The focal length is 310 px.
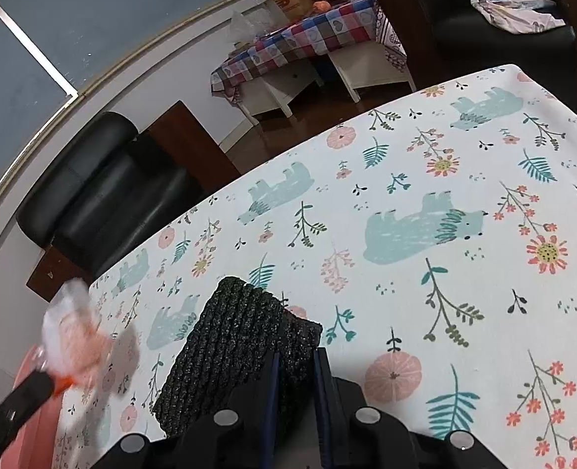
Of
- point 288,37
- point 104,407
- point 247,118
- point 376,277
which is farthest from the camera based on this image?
point 247,118

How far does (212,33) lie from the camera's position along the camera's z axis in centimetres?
178.6

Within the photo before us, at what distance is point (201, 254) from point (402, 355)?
7.01 inches

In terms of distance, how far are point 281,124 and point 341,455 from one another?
77.31 inches

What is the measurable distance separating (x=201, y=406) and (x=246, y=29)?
1998 mm

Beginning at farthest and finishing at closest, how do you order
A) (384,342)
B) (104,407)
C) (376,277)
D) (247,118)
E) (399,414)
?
(247,118)
(104,407)
(376,277)
(384,342)
(399,414)

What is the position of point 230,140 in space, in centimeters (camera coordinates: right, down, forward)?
(-40.8, -67.7, 207.2)

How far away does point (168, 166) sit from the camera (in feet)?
3.856

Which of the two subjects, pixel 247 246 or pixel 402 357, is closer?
pixel 402 357

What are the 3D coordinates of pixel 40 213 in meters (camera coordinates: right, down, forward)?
(-1.239, -0.167, 1.161)

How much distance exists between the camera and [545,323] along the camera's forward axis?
0.080 meters

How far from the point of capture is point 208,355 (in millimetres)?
133

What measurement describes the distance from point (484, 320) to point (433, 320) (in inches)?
0.84

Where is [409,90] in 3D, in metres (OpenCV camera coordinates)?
(0.582, -0.739, 1.320)

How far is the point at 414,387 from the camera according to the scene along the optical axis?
95 millimetres

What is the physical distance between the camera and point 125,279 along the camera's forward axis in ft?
0.955

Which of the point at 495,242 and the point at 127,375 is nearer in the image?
the point at 495,242

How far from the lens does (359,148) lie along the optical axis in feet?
0.703

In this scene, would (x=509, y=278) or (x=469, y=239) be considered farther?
(x=469, y=239)

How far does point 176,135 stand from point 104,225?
57.4 centimetres

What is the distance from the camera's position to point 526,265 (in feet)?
0.325

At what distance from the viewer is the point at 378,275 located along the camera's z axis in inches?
5.48

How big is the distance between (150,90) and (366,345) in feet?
6.519
